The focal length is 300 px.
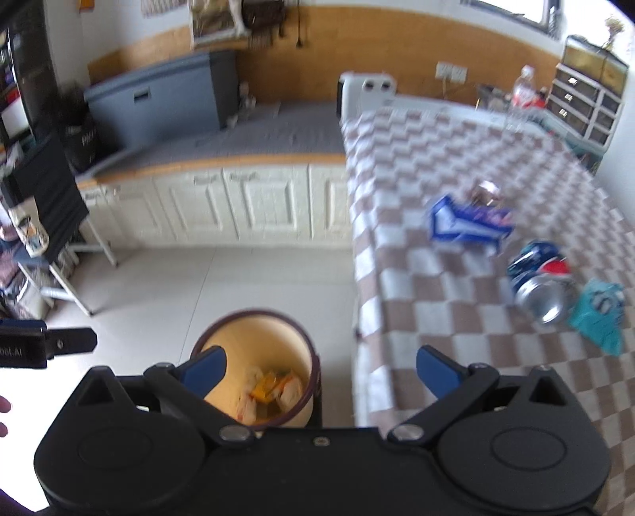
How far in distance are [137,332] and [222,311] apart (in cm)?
41.3

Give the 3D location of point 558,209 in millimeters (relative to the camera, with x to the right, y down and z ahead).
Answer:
(451, -126, 425)

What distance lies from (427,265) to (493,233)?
0.322 ft

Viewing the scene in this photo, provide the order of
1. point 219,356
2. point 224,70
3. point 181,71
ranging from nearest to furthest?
point 219,356 < point 181,71 < point 224,70

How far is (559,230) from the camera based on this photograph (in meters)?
0.384

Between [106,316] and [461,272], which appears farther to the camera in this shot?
[106,316]

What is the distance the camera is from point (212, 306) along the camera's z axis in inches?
46.58

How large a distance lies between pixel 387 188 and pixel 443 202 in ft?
0.394

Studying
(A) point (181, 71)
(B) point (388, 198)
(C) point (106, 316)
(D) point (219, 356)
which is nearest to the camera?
(D) point (219, 356)

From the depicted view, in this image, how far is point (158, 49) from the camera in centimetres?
104.3

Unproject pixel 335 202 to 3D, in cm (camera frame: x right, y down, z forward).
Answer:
(4.9, -29.5, 117.6)

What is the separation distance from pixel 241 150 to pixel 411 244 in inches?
34.16

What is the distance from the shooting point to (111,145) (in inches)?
43.70

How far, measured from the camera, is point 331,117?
1.170m

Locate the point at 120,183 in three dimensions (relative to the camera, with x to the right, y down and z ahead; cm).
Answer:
(-93.0, -41.9, 107.4)

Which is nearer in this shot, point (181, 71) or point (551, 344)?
point (551, 344)

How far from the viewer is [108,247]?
1282mm

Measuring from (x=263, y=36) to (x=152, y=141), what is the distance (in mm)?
733

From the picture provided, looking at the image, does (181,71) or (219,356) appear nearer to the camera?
(219,356)

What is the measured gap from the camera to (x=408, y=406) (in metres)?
0.227

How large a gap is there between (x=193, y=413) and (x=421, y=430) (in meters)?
0.054

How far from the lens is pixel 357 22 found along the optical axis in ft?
3.290

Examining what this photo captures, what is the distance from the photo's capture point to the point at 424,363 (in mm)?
118
